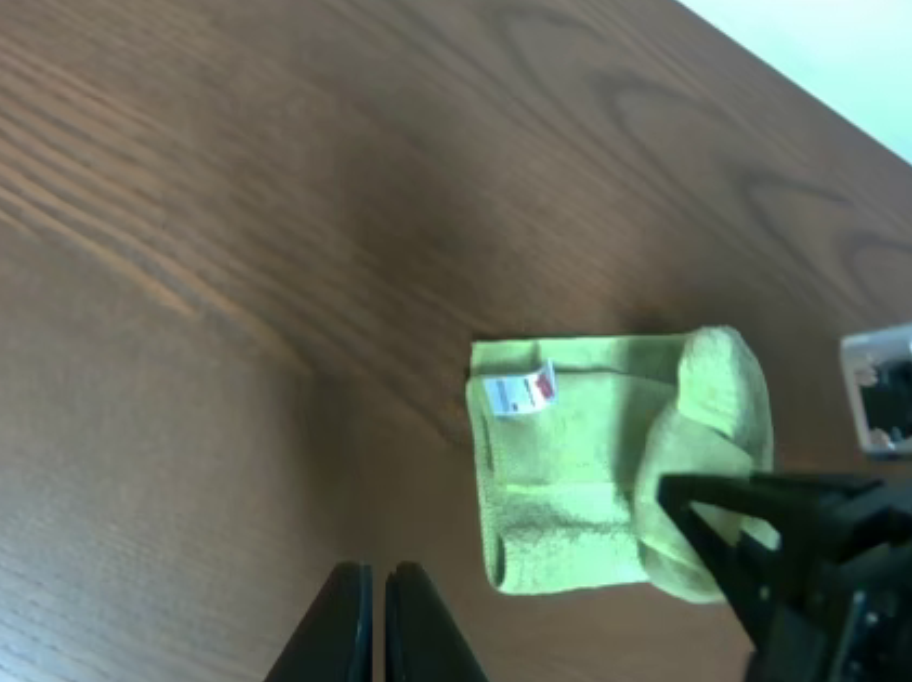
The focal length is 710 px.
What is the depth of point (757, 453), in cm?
30.3
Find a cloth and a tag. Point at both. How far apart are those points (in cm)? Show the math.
Cloth: at (611, 540), depth ≈ 34.8 cm
Tag: at (520, 392), depth ≈ 35.7 cm
Gap in the image plane ≈ 8.4 cm
Depth gap = 35.7 − 34.8 = 0.9 cm
Total distance = √(gap in the image plane² + depth gap²) = √(8.4² + 0.9²) = 8.4 cm
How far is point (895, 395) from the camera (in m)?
0.207
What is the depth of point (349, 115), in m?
0.373
